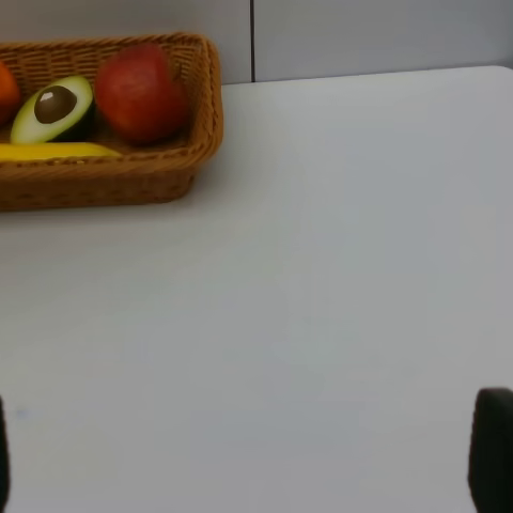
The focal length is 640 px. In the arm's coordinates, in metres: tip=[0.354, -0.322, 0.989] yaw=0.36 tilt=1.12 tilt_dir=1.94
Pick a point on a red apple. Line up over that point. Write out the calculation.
Red apple: pixel (140, 96)
Going straight down, the gripper lands: below the image
Error right in the image ≈ -0.072 m
Error up in the image ≈ 0.399 m
Image right, in the arm's axes = (cos(yaw), sin(yaw)) = (cos(0.36), sin(0.36)) = (0.936, 0.352)
Image up, in the arm's axes = (-sin(yaw), cos(yaw)) = (-0.352, 0.936)
Move = error right · image right + error up · image up = -0.072 · (0.936, 0.352) + 0.399 · (-0.352, 0.936) = (-0.208, 0.348) m
New position = tip + move = (0.354, -0.322) + (-0.208, 0.348) = (0.146, 0.026) m
Distance to move = √((-0.208)² + 0.348²) = 0.405 m
Lined up to begin with (within 0.02 m)? 0.405 ≥ 0.02, so no
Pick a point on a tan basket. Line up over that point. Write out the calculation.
Tan basket: pixel (154, 173)
Going straight down, the gripper lands: below the image
Error right in the image ≈ -0.057 m
Error up in the image ≈ 0.317 m
Image right, in the arm's axes = (cos(yaw), sin(yaw)) = (cos(0.36), sin(0.36)) = (0.936, 0.352)
Image up, in the arm's axes = (-sin(yaw), cos(yaw)) = (-0.352, 0.936)
Move = error right · image right + error up · image up = -0.057 · (0.936, 0.352) + 0.317 · (-0.352, 0.936) = (-0.165, 0.277) m
New position = tip + move = (0.354, -0.322) + (-0.165, 0.277) = (0.189, -0.045) m
Distance to move = √((-0.165)² + 0.277²) = 0.322 m
Lined up to begin with (within 0.02 m)? 0.322 ≥ 0.02, so no
